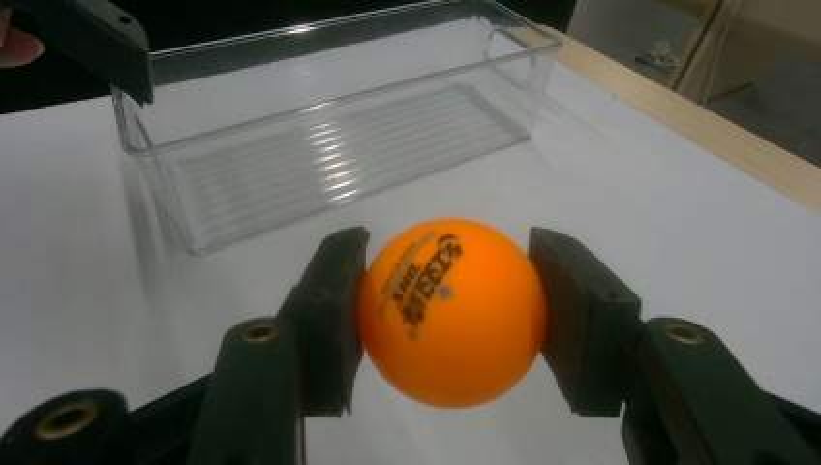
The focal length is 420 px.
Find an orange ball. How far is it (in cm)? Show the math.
Location: (452, 295)
Opposite edges: (359, 312), (547, 312)
Span in pixels = 547 − 359 = 188 px
Physical span ≈ 3.6 cm
Distance from the camera = focal length × physical span ÷ span in pixels = 420 × 3.6 ÷ 188 = 8.0 cm
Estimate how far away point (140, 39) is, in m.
0.123
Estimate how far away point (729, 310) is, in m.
0.224
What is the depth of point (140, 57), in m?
0.124
